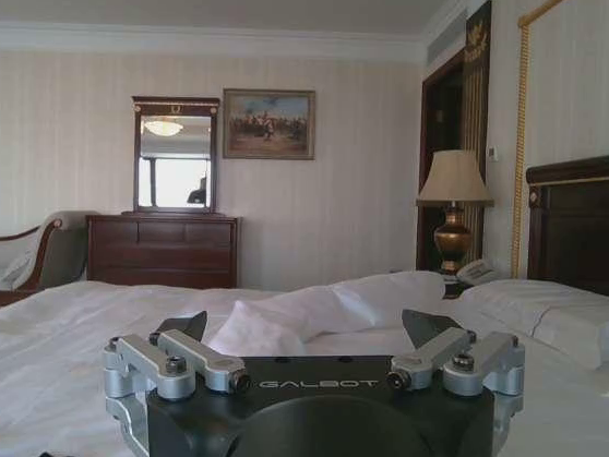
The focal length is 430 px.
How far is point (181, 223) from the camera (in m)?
3.274
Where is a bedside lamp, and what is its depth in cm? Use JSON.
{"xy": [453, 182], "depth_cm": 241.3}
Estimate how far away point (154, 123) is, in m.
3.665
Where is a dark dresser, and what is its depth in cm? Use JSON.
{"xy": [182, 250], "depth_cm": 327.8}
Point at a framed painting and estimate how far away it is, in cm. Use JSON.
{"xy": [270, 122], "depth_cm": 372.7}
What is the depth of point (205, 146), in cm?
369.3
